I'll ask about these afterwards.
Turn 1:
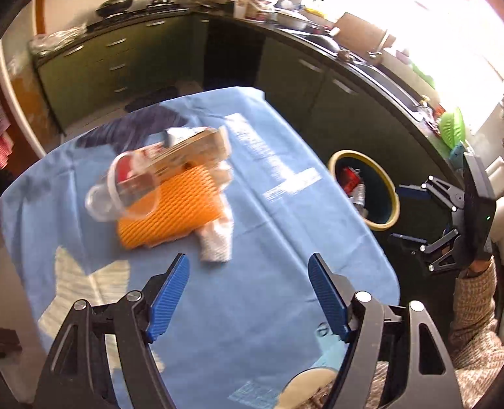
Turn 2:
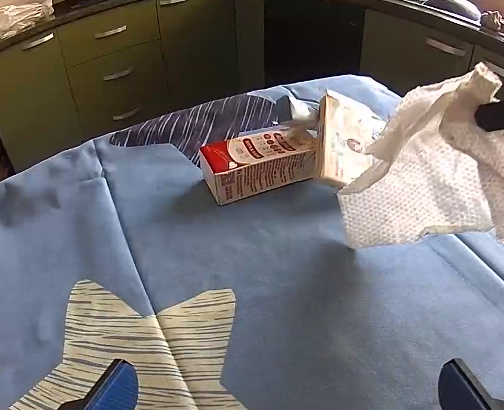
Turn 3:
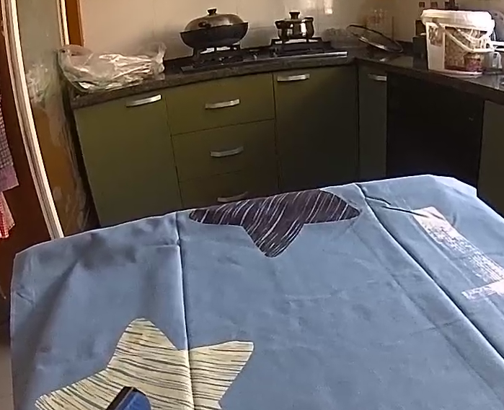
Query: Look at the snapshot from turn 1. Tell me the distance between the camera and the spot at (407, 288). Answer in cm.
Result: Its depth is about 79.1 centimeters.
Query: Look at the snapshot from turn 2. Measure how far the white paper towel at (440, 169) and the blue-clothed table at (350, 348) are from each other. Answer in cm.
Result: Looks like 14.4 centimeters.
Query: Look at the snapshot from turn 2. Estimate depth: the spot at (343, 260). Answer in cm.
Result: About 28.8 centimeters.
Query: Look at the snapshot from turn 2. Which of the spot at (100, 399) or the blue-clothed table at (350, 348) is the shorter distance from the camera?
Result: The spot at (100, 399), I think.
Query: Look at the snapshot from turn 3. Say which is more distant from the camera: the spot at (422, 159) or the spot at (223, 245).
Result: The more distant is the spot at (422, 159).
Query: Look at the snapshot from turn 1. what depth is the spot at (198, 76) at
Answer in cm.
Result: Depth: 144.0 centimeters.
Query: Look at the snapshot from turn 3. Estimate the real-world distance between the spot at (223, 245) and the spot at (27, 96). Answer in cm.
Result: approx 98.7 centimeters
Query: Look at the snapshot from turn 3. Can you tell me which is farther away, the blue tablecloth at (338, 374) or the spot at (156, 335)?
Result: It would be the spot at (156, 335).
